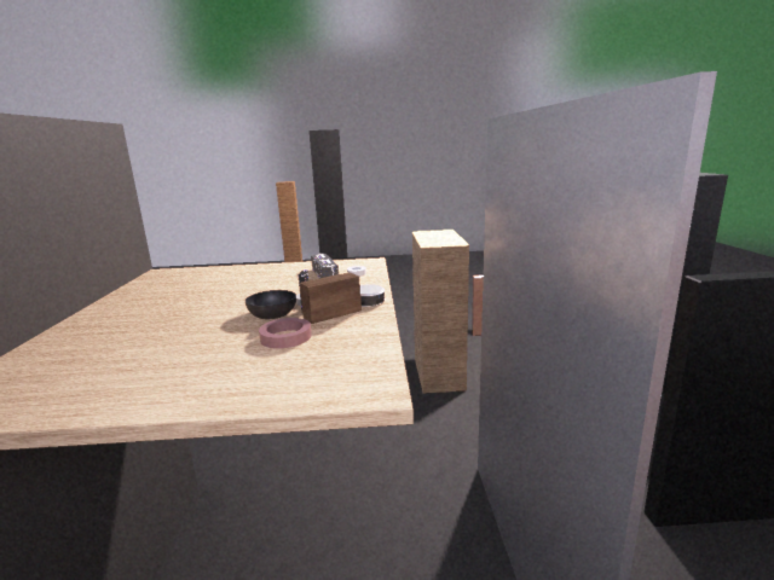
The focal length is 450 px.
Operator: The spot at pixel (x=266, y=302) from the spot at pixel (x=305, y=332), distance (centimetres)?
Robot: 25.9
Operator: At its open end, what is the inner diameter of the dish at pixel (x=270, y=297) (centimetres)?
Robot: 11.5
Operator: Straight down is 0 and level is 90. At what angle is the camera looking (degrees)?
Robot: 72
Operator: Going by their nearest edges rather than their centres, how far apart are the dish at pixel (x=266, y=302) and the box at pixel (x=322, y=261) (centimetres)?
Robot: 20.1
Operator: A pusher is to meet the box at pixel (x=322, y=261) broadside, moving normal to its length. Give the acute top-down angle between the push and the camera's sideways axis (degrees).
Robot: 19
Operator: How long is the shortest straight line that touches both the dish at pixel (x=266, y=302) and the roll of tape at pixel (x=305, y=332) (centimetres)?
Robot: 5.1
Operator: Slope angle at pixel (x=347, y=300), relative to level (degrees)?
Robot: 90
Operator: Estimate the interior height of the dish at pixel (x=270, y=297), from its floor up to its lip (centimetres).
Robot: 3.8
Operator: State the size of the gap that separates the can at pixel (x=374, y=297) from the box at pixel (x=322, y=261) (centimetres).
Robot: 18.4
